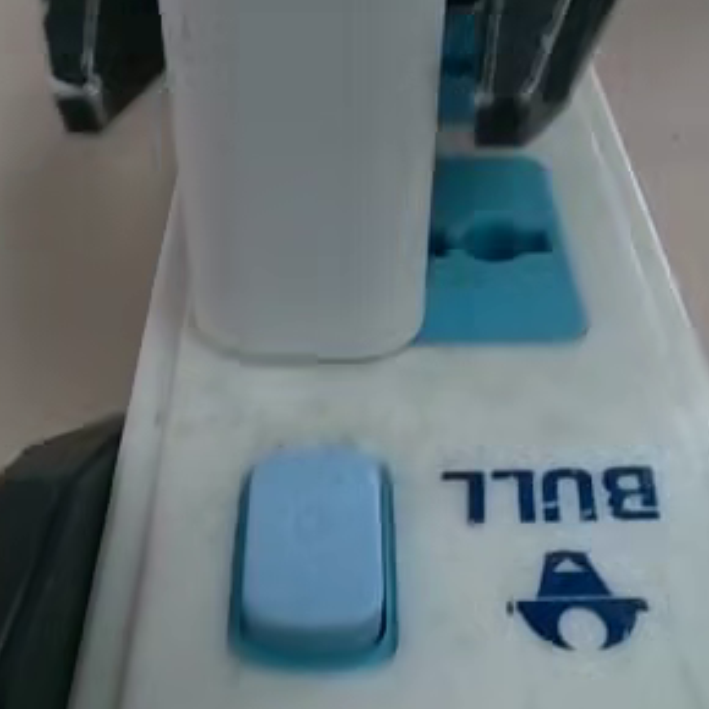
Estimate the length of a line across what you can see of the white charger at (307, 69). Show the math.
Real span ≈ 2.2 cm
Opposite edges: (167, 69), (438, 69)
Apparent span = 438 - 167 = 271 px
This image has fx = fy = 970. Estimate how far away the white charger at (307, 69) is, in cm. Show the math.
Depth = focal length · real span / apparent span = 970 · 2.2 / 271 = 7.9 cm
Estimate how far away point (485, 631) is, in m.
0.073
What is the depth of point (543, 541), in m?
0.079
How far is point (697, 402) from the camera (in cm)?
8.9
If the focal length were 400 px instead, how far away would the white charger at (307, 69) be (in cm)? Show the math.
Depth = focal length · real span / apparent span = 400 · 2.2 / 271 = 3.2 cm
